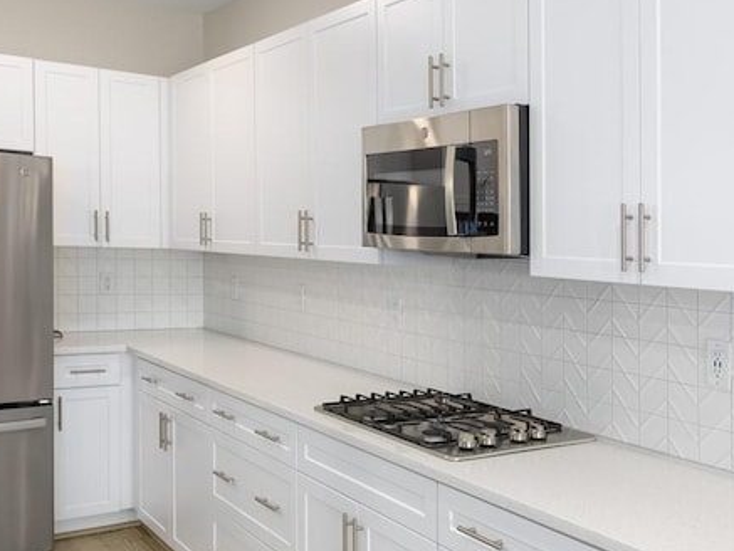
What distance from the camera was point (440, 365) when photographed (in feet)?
10.7

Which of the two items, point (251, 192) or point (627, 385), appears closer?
point (627, 385)

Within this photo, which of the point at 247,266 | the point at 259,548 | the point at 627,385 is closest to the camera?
the point at 627,385

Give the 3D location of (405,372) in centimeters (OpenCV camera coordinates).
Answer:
(15, 38, 347)

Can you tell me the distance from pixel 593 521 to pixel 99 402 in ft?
10.7

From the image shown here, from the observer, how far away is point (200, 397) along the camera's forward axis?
3.71 metres

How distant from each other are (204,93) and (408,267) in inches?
65.4

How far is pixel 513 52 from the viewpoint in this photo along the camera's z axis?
2.38m

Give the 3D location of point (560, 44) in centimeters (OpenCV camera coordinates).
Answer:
(49, -58, 221)

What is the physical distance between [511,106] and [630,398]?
866mm

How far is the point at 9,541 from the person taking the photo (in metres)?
4.03

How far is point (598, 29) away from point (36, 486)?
325 centimetres

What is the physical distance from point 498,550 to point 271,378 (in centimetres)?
174

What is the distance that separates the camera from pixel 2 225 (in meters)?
3.97

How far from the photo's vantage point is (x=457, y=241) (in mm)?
2516

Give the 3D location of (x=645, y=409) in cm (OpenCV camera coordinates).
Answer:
(76, 36, 236)

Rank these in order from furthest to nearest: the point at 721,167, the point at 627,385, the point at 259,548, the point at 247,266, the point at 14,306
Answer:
the point at 247,266, the point at 14,306, the point at 259,548, the point at 627,385, the point at 721,167

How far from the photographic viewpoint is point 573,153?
2.18 meters

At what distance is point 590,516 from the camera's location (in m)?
1.79

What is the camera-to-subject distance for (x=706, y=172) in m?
1.83

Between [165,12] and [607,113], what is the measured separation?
3.83m

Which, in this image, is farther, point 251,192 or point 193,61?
point 193,61
